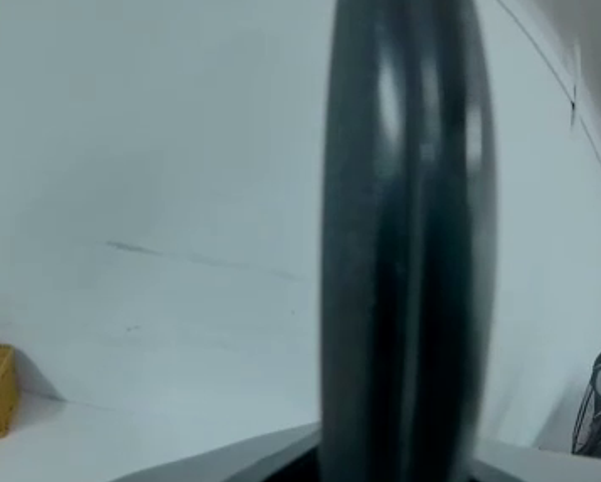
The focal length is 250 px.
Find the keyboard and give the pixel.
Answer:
(399,248)

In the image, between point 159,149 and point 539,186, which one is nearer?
point 159,149

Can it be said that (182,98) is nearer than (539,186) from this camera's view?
Yes

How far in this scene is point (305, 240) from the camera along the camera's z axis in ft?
1.553

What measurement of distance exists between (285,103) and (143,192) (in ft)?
0.901

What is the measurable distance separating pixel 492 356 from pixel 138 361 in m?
1.025

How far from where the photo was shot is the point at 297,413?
1.575 feet

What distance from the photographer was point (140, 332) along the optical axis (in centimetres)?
40.3

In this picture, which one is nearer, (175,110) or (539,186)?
(175,110)

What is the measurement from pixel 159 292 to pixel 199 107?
305 mm

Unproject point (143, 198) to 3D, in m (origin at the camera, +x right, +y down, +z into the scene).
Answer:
(-0.249, -0.073, 0.400)

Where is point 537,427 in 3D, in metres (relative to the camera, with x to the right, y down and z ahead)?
(1.581, 1.246, 0.941)

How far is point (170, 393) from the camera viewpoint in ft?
1.357

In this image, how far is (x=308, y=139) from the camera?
46.5cm

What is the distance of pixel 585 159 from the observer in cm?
80.4

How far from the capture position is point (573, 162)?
758 mm

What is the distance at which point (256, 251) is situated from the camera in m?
0.451

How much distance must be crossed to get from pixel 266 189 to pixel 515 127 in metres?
0.803
